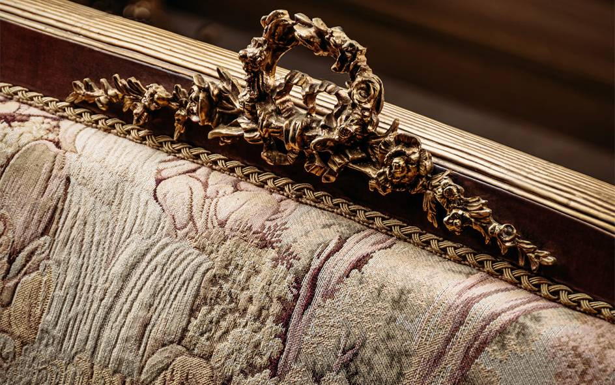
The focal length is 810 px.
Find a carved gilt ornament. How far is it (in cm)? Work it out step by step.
Location: (309, 128)
Endpoints: (78, 81), (551, 257)
Apparent size = sqrt((551 - 78)**2 + (257 - 81)**2) = 505 px
Real size ~ 23.6 cm
Distance = focal length * real size / apparent size = 810 * 23.6 / 505 = 37.9 cm
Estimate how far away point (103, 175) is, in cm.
42.8
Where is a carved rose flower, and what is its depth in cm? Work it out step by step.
Location: (401, 164)
Endpoints: (386, 193), (415, 138)
Apparent size = sqrt((415 - 386)**2 + (193 - 138)**2) = 62 px
Real size ~ 2.8 cm
Distance = focal length * real size / apparent size = 810 * 2.8 / 62 = 36.6 cm
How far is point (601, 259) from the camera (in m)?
0.35
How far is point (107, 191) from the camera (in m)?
0.42
